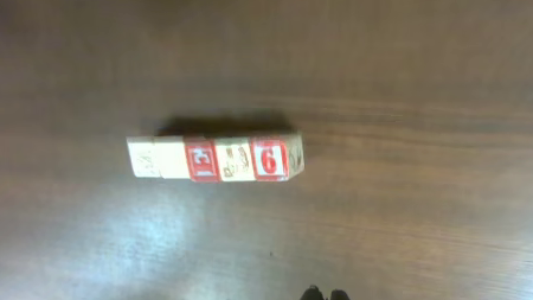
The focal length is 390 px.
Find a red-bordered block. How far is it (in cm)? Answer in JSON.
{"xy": [199, 147], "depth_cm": 30.6}
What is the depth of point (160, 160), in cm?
32.3
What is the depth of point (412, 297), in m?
0.31
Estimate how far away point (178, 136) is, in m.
0.32
